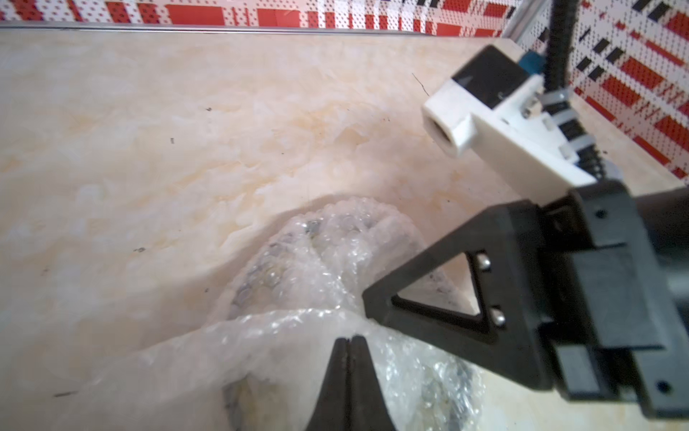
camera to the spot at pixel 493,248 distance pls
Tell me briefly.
I'd estimate 9 centimeters.

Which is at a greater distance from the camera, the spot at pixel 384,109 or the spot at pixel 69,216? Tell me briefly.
It would be the spot at pixel 384,109.

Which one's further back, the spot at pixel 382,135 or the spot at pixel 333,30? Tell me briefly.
the spot at pixel 333,30

